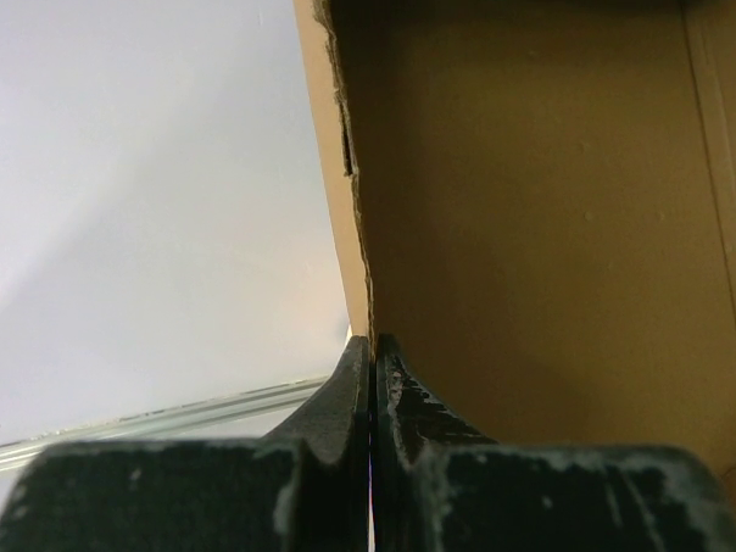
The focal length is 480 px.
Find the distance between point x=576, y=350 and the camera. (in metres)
It's 0.192 metres away.
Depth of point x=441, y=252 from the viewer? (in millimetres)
I'd estimate 175 millimetres.
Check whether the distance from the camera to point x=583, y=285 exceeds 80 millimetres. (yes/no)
yes
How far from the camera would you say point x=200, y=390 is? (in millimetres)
791 millimetres, roughly.
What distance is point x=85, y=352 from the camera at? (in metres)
Somewhere near 0.687 metres.
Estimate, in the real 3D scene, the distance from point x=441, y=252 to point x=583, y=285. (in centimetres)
It comes to 6.4 centimetres.
